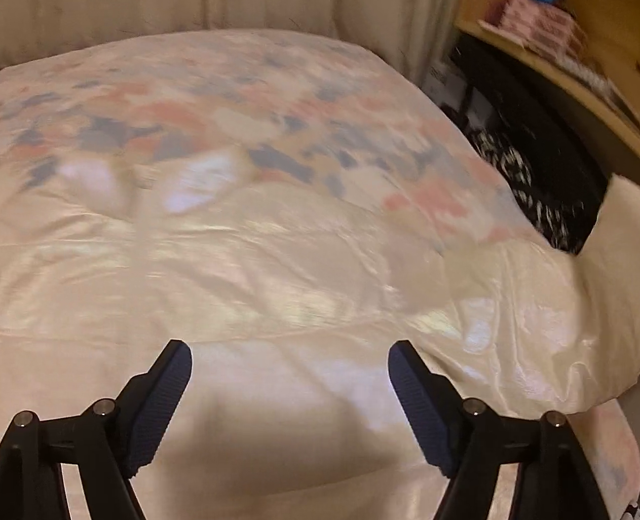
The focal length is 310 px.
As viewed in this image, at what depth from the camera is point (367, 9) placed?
0.945m

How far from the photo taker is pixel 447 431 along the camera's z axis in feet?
0.221

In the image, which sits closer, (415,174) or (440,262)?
(440,262)

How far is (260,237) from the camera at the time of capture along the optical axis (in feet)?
0.994

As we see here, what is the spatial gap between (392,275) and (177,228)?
0.223m

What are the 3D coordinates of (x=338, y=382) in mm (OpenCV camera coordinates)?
(15, 95, 229)

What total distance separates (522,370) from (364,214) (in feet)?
0.852

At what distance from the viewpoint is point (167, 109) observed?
0.454 meters

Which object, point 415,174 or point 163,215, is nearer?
point 163,215

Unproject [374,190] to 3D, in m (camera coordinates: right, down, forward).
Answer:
(0.074, -0.093, 0.408)

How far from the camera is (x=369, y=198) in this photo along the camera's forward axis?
394 mm

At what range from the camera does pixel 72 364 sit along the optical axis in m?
0.184

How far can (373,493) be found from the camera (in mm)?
186

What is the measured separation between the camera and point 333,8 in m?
0.992

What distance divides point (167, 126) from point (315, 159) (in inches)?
9.61

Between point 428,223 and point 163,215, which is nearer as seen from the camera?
point 163,215

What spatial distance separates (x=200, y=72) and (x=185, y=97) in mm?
148

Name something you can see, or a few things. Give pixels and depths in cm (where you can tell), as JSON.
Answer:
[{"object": "large satiny cream quilt", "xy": [249, 252], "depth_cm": 29.0}, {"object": "wooden shelf", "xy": [603, 39]}]
